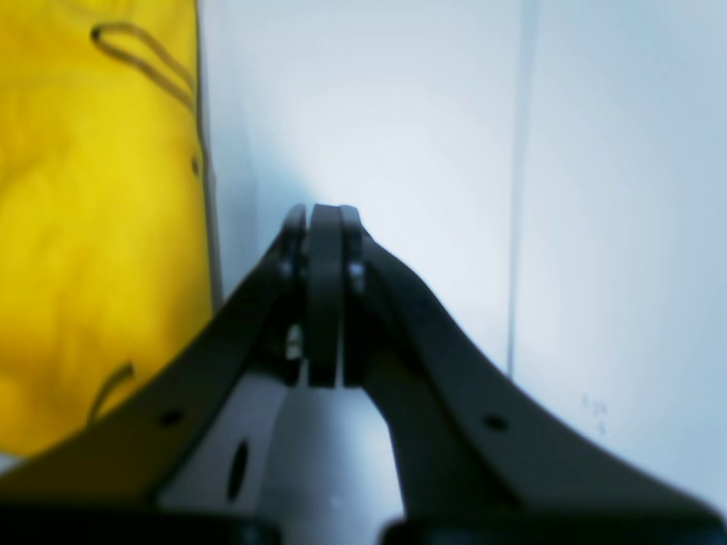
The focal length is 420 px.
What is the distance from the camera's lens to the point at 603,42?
0.652 ft

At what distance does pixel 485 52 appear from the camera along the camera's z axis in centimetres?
19.6

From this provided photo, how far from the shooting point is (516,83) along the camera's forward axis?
0.640ft

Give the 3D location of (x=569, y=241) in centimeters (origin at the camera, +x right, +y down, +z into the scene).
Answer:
(9.0, -1.4, 19.0)

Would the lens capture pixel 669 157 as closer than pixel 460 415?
No

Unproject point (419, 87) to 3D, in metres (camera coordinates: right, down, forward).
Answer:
(0.025, -0.085, 0.194)

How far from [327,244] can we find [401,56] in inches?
5.45

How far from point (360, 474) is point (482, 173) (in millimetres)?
141

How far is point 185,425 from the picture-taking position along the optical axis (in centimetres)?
5.5

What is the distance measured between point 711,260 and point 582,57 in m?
0.105

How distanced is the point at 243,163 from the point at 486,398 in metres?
0.160

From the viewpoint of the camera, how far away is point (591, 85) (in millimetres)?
196

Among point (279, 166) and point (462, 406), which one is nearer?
point (462, 406)

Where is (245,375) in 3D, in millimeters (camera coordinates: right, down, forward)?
(-20, 17, 68)

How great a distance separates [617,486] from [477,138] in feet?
0.547

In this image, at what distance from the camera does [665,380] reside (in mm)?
185

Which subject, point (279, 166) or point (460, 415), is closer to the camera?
point (460, 415)

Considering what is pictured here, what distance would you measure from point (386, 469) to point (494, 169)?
0.139m

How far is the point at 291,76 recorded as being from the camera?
0.632 feet

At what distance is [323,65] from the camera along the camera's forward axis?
0.635 feet

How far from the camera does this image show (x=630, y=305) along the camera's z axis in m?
0.187
